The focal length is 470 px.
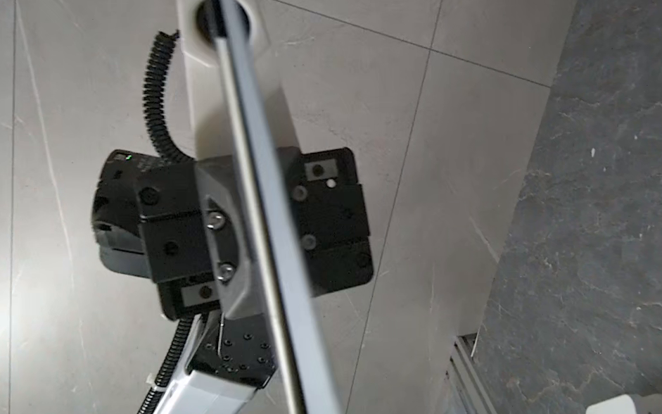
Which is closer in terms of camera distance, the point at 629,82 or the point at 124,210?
the point at 124,210

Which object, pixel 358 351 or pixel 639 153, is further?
pixel 358 351

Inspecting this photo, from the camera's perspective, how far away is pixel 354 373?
33.02 inches

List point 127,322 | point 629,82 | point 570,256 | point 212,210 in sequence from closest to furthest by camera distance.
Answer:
point 212,210
point 629,82
point 570,256
point 127,322

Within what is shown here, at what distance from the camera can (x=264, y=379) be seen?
0.354m

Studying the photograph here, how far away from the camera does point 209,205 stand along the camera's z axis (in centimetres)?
21.8

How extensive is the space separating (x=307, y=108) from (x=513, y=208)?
0.369 m

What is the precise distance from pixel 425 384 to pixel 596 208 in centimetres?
49.3

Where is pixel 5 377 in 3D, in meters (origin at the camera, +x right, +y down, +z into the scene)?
(-0.446, 0.230, 0.800)

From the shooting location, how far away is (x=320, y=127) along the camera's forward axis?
71.2 cm

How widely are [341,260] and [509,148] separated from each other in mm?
586

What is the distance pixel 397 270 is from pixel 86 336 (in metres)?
0.461

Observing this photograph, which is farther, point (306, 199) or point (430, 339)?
point (430, 339)

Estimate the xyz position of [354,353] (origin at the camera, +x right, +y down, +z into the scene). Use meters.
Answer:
(0.047, 0.238, 0.828)

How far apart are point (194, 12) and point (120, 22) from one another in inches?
19.90

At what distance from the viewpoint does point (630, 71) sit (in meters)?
0.472

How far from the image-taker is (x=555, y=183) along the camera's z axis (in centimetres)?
59.1

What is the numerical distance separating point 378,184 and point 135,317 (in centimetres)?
40.0

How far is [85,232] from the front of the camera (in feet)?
2.437

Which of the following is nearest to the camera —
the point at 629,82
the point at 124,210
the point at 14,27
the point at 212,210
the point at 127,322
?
the point at 212,210

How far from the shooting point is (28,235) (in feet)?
2.429

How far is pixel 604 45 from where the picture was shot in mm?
526

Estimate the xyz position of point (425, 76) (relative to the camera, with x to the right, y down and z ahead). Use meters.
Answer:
(0.144, -0.181, 0.696)
